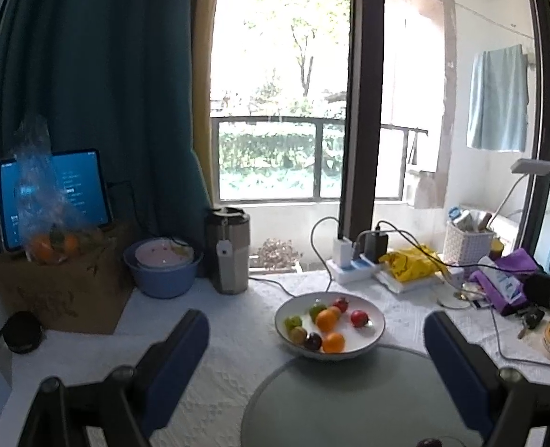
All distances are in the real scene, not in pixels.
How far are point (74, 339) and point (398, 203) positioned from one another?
2.31 metres

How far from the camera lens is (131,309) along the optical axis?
0.50 m

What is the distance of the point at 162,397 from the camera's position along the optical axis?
0.251 ft

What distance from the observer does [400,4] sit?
62.65 inches

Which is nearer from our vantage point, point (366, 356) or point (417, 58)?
point (366, 356)

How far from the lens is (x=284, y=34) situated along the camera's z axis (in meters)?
1.43

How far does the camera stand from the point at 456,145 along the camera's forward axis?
1.99 metres

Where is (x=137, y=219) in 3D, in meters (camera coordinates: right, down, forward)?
(-0.332, -0.011, 0.641)

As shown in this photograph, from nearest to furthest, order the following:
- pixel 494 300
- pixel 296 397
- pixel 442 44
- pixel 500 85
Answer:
pixel 296 397
pixel 494 300
pixel 500 85
pixel 442 44

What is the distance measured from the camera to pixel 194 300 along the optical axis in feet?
1.78

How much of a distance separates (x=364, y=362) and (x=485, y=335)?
0.780 feet

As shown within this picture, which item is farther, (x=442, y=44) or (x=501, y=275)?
(x=442, y=44)

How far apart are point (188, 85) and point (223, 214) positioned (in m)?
0.24

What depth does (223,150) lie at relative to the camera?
202.9 centimetres

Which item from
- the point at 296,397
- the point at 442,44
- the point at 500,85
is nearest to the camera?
the point at 296,397

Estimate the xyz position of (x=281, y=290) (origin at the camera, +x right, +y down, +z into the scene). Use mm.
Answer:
(12, 139, 588)

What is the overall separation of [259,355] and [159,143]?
0.41m

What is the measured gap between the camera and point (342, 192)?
0.74 m

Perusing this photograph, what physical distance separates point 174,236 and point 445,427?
0.61m

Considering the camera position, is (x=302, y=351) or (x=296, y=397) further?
(x=302, y=351)

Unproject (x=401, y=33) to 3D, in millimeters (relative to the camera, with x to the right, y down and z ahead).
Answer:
(911, -1482, 1723)

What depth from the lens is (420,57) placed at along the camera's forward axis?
1.79 meters

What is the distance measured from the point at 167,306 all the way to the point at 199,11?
54.4 cm
